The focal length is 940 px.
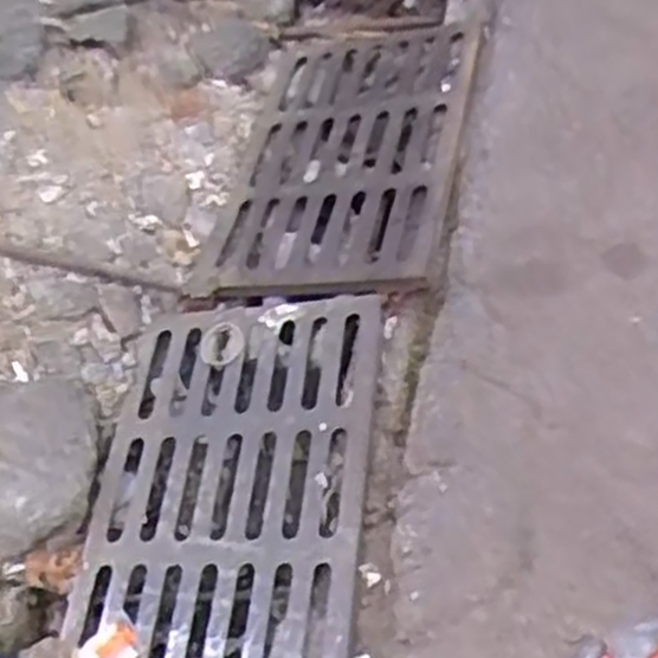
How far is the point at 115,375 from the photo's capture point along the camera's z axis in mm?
1513

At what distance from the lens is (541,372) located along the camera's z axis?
1313 mm

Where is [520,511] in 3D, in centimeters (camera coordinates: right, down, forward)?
(24.5, 23.5, 120.5)

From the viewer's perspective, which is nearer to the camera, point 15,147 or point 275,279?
point 275,279

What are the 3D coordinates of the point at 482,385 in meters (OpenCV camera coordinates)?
(0.214, 0.078, 1.306)

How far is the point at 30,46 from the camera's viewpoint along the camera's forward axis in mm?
1886

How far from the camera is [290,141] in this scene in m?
1.830

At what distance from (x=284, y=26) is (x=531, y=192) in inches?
36.62

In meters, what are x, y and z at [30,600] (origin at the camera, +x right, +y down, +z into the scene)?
(-0.410, 0.373, 1.323)

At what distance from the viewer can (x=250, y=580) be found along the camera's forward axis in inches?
49.84

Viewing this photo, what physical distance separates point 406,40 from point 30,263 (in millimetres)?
901

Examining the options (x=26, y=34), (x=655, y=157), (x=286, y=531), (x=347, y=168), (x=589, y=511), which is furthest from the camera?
(x=26, y=34)

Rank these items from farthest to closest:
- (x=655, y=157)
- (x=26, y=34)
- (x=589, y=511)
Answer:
1. (x=26, y=34)
2. (x=655, y=157)
3. (x=589, y=511)

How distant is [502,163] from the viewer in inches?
58.95

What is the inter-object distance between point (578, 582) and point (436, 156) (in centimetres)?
77.2

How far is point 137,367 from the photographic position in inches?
60.55

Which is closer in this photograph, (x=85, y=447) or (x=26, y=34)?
(x=85, y=447)

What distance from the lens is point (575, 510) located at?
1196 millimetres

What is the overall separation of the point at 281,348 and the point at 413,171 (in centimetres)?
40.3

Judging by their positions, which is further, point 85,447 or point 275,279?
point 275,279

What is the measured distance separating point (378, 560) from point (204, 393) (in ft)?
1.394

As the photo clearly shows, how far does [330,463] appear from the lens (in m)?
1.324

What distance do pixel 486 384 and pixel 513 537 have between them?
221mm
